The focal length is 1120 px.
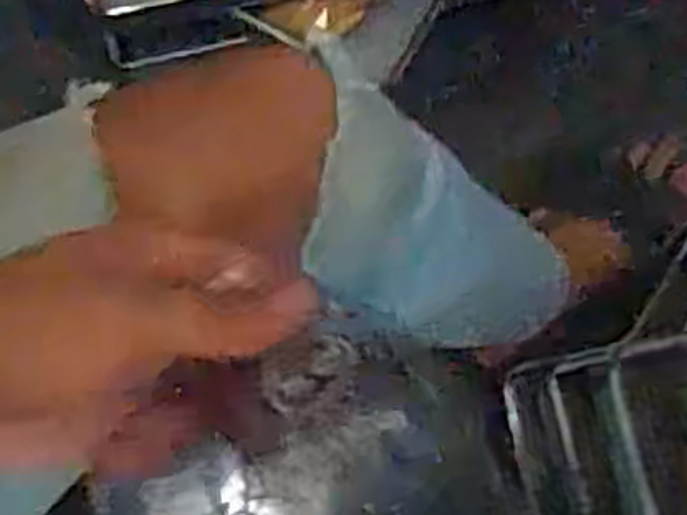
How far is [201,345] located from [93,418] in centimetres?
4.3

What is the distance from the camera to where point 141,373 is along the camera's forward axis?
0.339 m

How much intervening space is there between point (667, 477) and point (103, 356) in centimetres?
41.2

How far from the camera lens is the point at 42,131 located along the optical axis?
45.8cm

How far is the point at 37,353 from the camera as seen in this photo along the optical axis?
1.108ft

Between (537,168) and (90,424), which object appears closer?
(90,424)

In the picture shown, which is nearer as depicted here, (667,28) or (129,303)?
(129,303)

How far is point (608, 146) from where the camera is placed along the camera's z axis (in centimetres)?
97.5

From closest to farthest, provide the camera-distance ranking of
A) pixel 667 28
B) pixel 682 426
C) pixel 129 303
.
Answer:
pixel 129 303
pixel 682 426
pixel 667 28

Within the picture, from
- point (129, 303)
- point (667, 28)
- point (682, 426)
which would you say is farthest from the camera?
point (667, 28)

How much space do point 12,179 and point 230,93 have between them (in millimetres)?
98

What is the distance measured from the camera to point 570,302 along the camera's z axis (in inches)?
34.82

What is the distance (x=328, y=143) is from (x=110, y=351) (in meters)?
0.151

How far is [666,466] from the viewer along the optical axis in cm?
65.2

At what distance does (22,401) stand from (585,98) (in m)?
0.738

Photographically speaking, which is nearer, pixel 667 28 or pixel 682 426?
pixel 682 426

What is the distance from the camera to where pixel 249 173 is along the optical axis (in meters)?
0.450

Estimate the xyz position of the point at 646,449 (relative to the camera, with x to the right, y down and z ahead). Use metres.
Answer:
(0.168, 0.106, 0.657)

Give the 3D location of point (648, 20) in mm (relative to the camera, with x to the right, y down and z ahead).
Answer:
(258, -202, 959)

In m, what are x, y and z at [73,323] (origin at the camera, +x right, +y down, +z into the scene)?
(-0.081, 0.020, 0.333)

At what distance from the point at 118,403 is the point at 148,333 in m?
0.027

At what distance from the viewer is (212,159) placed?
1.473 ft

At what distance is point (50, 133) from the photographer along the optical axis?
1.489ft
